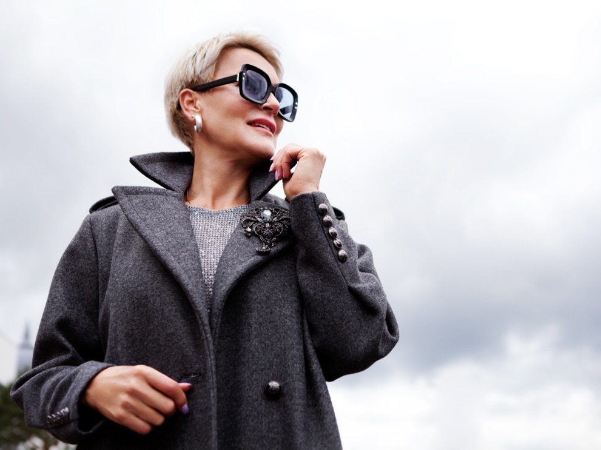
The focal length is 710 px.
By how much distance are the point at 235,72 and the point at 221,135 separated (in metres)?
0.28

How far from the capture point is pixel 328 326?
224 cm

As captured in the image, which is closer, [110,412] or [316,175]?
[110,412]

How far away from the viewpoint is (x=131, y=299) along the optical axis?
2285mm

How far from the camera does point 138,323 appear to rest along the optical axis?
7.35 feet

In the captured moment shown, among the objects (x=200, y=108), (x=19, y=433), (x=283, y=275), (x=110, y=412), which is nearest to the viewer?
(x=110, y=412)

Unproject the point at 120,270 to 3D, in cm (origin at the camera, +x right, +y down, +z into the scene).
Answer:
(-61, 15, 238)

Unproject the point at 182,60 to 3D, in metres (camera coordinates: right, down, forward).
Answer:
(-0.50, -0.69, 2.97)

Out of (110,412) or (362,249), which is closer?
(110,412)

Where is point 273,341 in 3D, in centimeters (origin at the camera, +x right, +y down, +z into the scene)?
(-8, 37, 222)

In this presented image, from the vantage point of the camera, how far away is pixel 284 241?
243 cm

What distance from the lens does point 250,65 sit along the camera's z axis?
2737mm

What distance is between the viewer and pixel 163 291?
7.44 feet

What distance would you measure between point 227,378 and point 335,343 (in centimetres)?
36

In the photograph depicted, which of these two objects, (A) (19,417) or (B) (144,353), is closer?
(B) (144,353)

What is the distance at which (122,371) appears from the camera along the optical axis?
2015 millimetres

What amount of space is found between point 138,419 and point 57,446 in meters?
25.6

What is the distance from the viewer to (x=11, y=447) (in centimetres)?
2314

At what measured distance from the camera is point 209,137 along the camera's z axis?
283 cm

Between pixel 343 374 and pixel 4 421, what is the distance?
2335 cm

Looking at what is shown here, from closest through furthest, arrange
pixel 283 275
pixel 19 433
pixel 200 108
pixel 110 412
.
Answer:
pixel 110 412 < pixel 283 275 < pixel 200 108 < pixel 19 433

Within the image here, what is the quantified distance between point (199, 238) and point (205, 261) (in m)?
0.15

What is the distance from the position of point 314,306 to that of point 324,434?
395 millimetres
